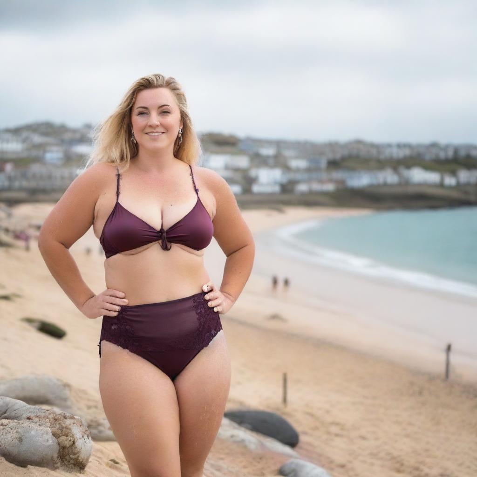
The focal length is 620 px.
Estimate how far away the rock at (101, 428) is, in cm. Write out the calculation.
Opposite edges: (87, 421), (115, 440)
True size ~ 28.3 cm
Size in pixels = sqrt((115 - 87)**2 + (440 - 421)**2) = 34 px
Depth = focal length * true size / size in pixels = 620 * 28.3 / 34 = 516.1 cm
